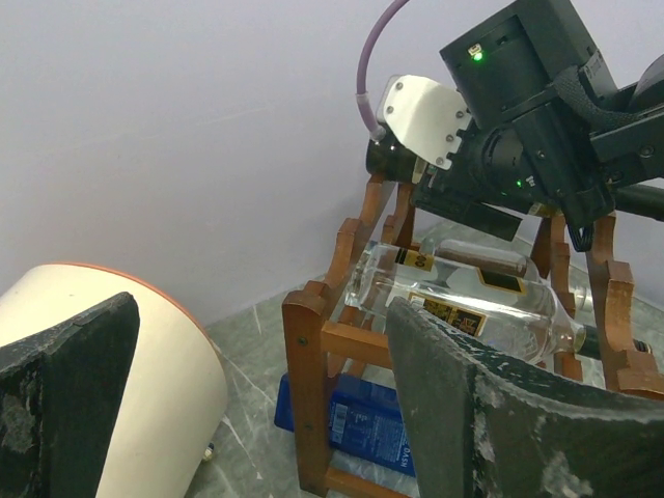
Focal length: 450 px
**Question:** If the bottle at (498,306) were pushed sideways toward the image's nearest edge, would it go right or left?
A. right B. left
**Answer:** A.

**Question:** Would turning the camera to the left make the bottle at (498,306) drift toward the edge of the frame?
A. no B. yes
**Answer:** B.

